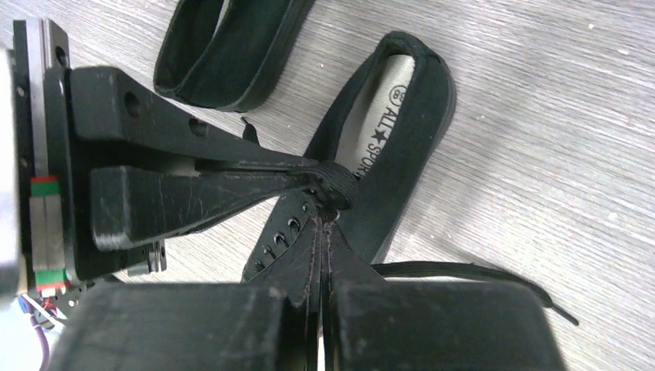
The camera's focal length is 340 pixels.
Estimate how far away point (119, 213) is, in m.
0.090
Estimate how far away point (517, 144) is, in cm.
20.6
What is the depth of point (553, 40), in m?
0.191
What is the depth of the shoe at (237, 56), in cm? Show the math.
True span ~ 8.9 cm
Opposite edges: (158, 56), (288, 56)
Span in the image = 288 - 158 = 130 px
Depth = focal length * true span / span in the image = 340 * 8.9 / 130 = 23.3 cm
